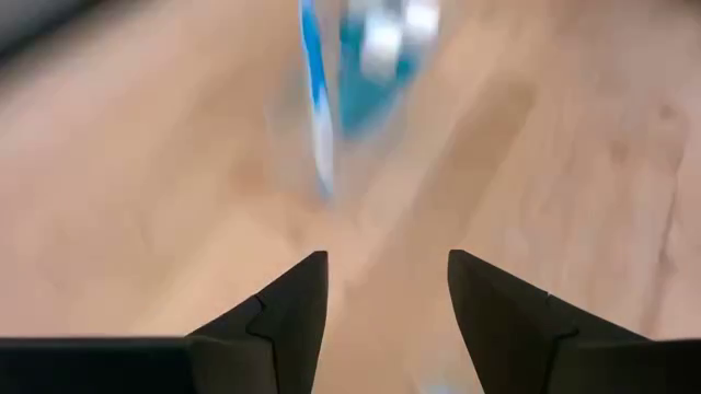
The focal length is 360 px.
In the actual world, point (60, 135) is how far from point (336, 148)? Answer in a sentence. It comes to 7.8 inches.
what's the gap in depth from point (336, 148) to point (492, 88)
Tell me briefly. 1.8 inches behind.
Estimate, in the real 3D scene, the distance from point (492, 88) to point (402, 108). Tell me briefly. Just about 3.7 inches.
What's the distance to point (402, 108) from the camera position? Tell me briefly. 11.8 inches, roughly.
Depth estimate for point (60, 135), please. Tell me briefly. 9.8 inches, roughly.
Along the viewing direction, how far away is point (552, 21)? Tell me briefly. Around 14.7 inches.
